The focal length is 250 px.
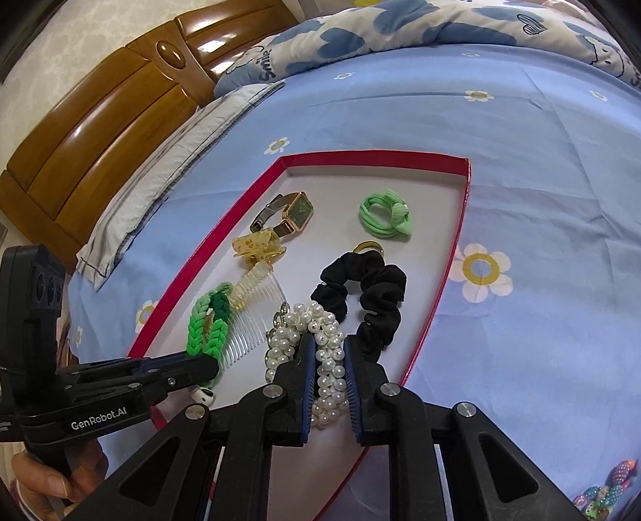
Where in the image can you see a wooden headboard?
(112, 129)

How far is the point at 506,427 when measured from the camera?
82mm

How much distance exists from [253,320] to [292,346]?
66 millimetres

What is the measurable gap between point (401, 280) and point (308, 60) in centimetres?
82.4

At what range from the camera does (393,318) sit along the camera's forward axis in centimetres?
12.7

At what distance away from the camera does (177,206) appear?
1.348 feet

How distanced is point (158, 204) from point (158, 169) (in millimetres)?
96

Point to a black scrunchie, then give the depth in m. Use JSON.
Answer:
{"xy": [372, 293], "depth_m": 0.137}

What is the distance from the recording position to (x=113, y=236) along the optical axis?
412 mm

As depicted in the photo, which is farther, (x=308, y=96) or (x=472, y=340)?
(x=308, y=96)

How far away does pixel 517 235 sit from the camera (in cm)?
14.1

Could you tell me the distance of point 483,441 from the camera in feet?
0.156

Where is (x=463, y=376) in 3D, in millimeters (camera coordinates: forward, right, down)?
(109, 76, 61)

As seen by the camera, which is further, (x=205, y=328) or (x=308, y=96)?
(x=308, y=96)

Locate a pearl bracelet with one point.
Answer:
[318, 323]

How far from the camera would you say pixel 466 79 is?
30.2cm

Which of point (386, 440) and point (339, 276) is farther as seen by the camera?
point (339, 276)

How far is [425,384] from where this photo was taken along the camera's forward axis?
0.115 meters

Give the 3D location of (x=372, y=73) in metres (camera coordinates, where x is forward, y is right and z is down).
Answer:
(0.443, 0.111, -0.417)

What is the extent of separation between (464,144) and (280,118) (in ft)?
1.216
